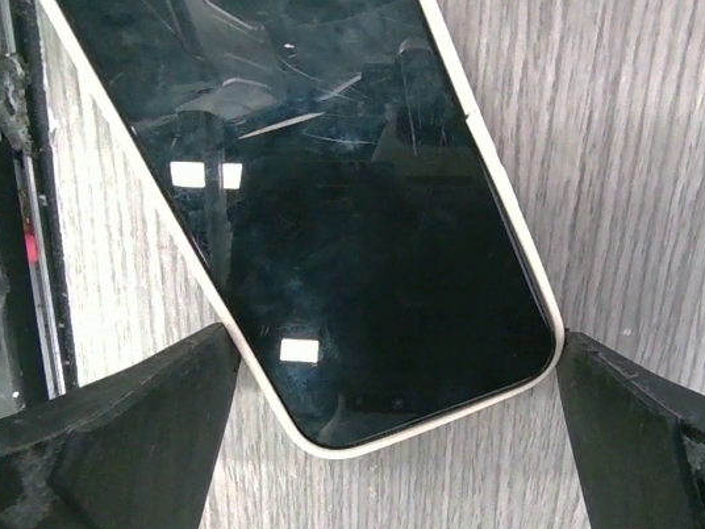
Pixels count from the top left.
Which is the more distant of the spot at (555, 95) and the spot at (157, 386)?
The spot at (555, 95) is the farther one.
Tell me the distance from the camera to the spot at (679, 373).
About 14.7 cm.
What depth does the camera see the spot at (497, 123) at?
Approximately 13.3 cm.
Which of the spot at (19, 396) and the spot at (614, 162) is the camera farther from?
The spot at (19, 396) is further.
For the log: distance between the spot at (497, 123) and the spot at (679, 373)?
Close to 8.5 cm.
Depth of the spot at (99, 298) from the viewer?
Depth: 15.5 cm.
What is the true 3D distance from the spot at (19, 396) to the spot at (99, 298)?
Around 4.0 cm.
What is the direct line distance between the spot at (614, 162) and the spot at (555, 95)?
They're about 2.2 cm apart.
